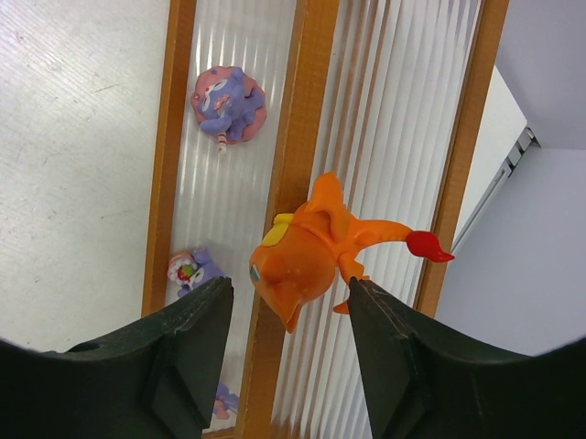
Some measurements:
[request] Would the gripper's fingertips need to travel more than 5 inches in a straight line to reach the purple toy @ (192,269)? Return a boolean.
[reply] true
[request] left or right: gripper position relative to the orange toy @ (320,238) in the image?
[reply] left
[request] Imagine the robot picked up the orange toy @ (320,238) and placed it at the purple toy @ (192,269). Would it have moved the object closer to the camera or farther from the camera?
[reply] farther
